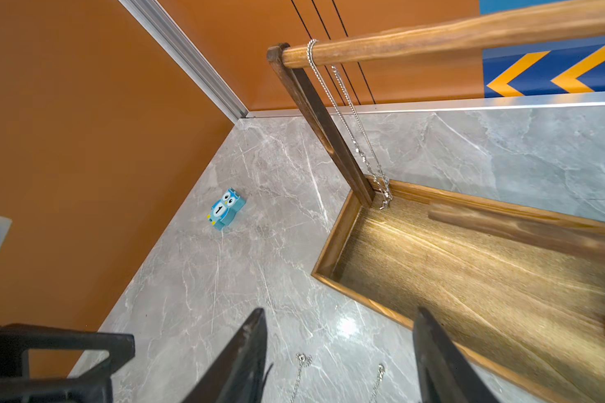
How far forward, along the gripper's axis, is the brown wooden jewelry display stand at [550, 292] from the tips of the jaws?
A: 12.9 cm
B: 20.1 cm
A: 12.9 cm
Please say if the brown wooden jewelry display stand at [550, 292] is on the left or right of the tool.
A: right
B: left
A: right
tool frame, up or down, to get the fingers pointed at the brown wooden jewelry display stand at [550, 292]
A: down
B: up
A: down
